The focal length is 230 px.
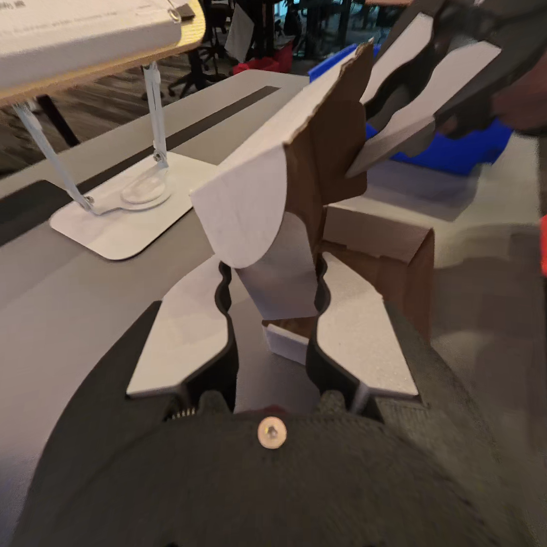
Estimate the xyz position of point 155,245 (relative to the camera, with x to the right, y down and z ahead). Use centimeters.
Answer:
(-15.0, -3.5, 29.1)

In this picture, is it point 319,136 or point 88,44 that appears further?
point 88,44

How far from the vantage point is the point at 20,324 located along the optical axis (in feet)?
0.765

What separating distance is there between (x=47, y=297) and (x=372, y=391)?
33.3cm

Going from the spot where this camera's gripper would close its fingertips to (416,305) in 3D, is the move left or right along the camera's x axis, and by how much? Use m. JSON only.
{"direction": "right", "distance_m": 0.131}

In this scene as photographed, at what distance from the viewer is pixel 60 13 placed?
0.639ft

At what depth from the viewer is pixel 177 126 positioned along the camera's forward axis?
1.636 ft

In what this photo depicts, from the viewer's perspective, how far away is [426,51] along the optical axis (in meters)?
0.158

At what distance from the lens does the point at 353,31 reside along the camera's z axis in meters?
4.037

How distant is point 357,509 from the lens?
39 mm

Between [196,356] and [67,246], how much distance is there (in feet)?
1.107

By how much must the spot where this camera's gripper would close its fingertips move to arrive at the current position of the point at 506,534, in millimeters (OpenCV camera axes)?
(40, 55, -103)

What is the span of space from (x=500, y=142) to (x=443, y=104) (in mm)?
249

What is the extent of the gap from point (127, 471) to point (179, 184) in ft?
1.265

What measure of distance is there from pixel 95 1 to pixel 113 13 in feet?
0.052

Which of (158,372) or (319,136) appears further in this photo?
(319,136)

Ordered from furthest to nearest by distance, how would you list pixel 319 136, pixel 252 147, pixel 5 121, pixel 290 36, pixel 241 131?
pixel 290 36 → pixel 5 121 → pixel 241 131 → pixel 319 136 → pixel 252 147

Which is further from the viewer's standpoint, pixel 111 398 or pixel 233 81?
pixel 233 81

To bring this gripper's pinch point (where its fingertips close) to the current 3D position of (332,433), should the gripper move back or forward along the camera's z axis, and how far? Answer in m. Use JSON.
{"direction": "back", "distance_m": 0.094}

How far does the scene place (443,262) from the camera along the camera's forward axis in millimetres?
259

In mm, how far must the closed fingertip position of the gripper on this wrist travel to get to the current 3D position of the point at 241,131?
442

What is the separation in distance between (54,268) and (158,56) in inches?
10.63

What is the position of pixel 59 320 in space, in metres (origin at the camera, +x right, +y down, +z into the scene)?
(-0.219, 0.048, 0.234)

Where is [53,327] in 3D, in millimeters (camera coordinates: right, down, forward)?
(-220, 54, 229)

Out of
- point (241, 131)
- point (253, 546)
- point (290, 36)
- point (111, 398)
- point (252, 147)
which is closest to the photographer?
point (253, 546)

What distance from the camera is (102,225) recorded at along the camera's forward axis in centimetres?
31.2

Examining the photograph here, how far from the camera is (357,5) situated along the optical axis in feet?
13.412
